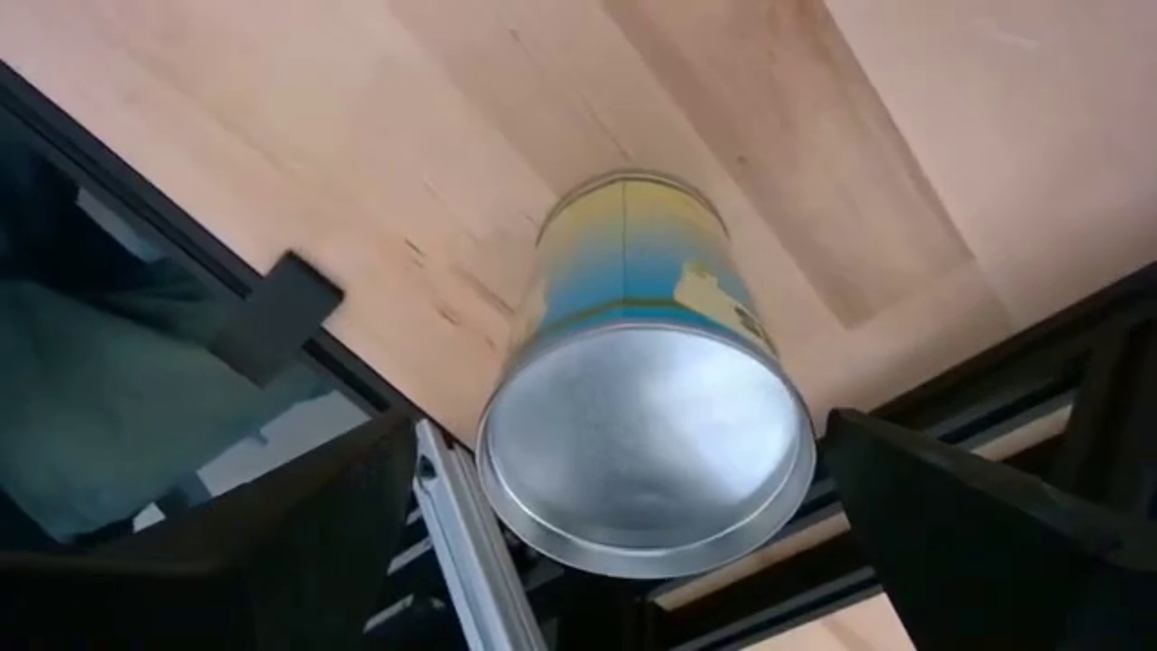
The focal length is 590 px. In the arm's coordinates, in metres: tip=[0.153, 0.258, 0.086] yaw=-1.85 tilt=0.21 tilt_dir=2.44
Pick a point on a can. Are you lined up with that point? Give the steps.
Can: pixel (648, 440)
Going straight down, the gripper lands at: (630, 415)
Offset right in the picture ≈ 0.004 m
Offset up in the picture ≈ -0.007 m
Picture right, in the arm's axes = (cos(yaw), sin(yaw)) = (cos(-1.85), sin(-1.85)) = (-0.276, -0.961)
Picture up, in the arm's axes = (-sin(yaw), cos(yaw)) = (0.961, -0.276)
Move = offset right × picture right + offset up × picture up = 0.004 × (-0.276, -0.961) + (-0.007) × (0.961, -0.276) = (-0.008, -0.002) m
New position = tip + move = (0.153, 0.258) + (-0.008, -0.002) = (0.145, 0.256) m
Distance to move = √((-0.008)² + (-0.002)²) = 0.008 m
Lined up (within 0.02 m)? 0.008 < 0.02, so yes
